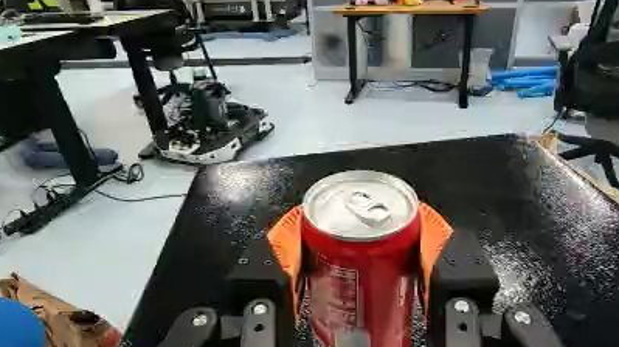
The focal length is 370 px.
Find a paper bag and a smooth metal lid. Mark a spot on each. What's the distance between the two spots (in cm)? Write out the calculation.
Paper bag: pixel (82, 341), depth ≈ 85.6 cm
Smooth metal lid: pixel (359, 206), depth ≈ 18.2 cm
Offset in the image plane ≈ 76.1 cm
Depth offset = 85.6 − 18.2 = 67.4 cm
Straight-line distance = √(offset in the image plane² + depth offset²) = √(76.1² + 67.4²) = 101.7 cm
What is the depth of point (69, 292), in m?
1.34
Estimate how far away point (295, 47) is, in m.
4.76
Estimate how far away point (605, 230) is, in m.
0.36
